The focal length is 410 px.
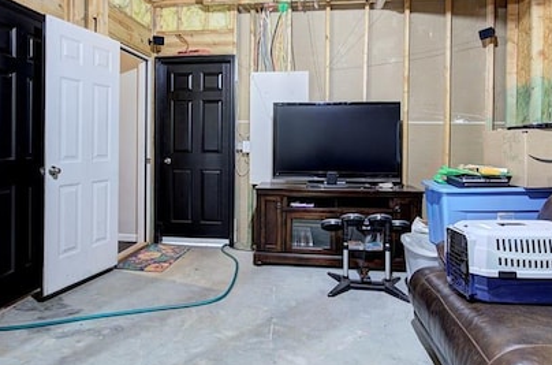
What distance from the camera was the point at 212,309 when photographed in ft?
9.46

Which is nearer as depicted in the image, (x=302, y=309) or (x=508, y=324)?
(x=508, y=324)

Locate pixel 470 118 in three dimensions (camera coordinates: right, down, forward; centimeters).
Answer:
(197, -66, 417)

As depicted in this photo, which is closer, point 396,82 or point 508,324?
point 508,324

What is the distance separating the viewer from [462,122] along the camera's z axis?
417 centimetres

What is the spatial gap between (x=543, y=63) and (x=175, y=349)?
368 centimetres

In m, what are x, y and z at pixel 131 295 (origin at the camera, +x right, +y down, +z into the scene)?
(-1.09, 0.84, 3.10)

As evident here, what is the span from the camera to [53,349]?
2.30 metres

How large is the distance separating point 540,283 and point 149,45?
4.10 metres

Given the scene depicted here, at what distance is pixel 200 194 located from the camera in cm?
460

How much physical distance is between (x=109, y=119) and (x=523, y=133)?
10.9 feet

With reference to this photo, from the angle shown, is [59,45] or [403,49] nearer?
[59,45]

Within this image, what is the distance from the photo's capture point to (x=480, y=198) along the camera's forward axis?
3.00m

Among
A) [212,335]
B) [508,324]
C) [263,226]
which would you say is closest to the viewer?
[508,324]

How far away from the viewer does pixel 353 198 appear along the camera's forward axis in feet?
12.7

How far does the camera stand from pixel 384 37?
4197mm

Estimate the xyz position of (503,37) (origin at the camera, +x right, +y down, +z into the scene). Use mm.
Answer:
(2274, -1463, 4063)

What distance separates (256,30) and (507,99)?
8.68 ft

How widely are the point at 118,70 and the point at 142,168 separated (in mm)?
1218

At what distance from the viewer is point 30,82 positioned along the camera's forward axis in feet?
9.20

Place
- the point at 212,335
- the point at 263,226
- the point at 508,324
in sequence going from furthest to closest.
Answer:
the point at 263,226, the point at 212,335, the point at 508,324

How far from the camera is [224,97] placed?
4437 mm

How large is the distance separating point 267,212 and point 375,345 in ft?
5.69
